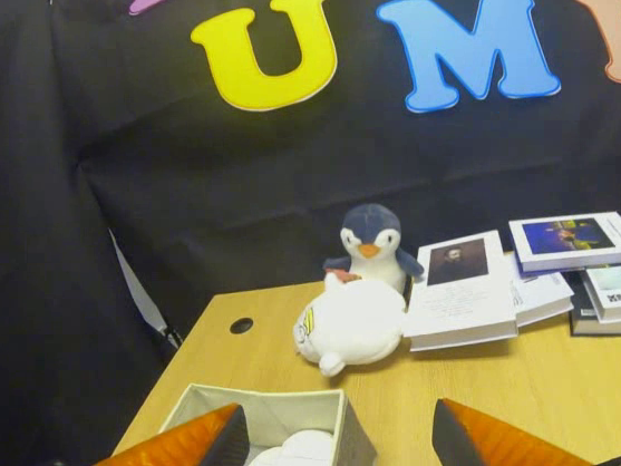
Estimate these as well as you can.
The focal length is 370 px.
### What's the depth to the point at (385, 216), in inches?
roughly 23.9 in

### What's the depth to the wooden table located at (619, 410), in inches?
roughly 11.0 in

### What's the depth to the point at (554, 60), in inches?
roughly 22.9 in

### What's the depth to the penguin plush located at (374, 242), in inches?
roughly 23.3 in

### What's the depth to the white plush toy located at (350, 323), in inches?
roughly 20.5 in

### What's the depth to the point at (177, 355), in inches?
roughly 30.0 in

